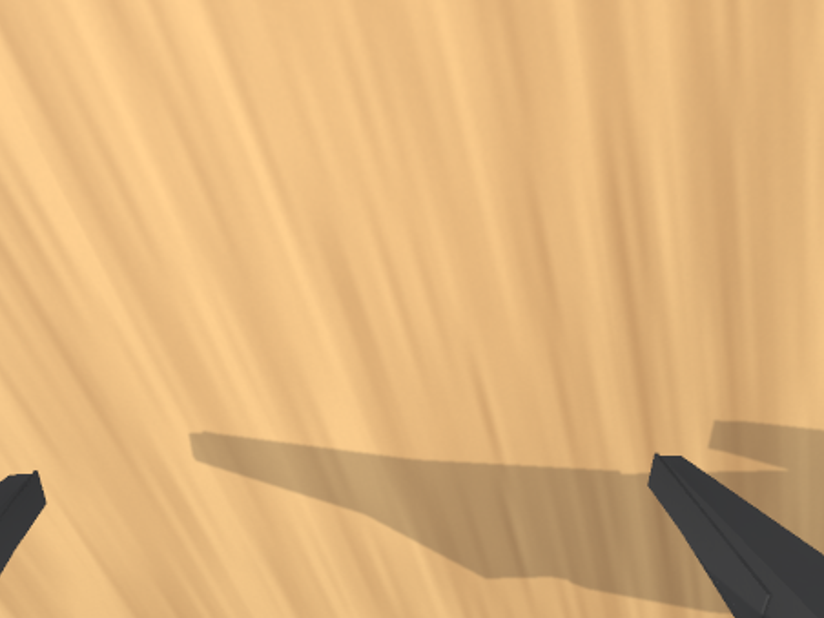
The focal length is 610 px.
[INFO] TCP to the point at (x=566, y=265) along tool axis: 1.6 cm
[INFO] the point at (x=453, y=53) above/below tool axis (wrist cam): up by 5.9 cm
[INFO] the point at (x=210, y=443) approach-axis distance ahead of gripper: 1.8 cm
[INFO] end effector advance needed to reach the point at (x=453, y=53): 1.5 cm
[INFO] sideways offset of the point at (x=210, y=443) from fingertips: left by 2.5 cm
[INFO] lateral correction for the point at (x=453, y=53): right by 1.5 cm
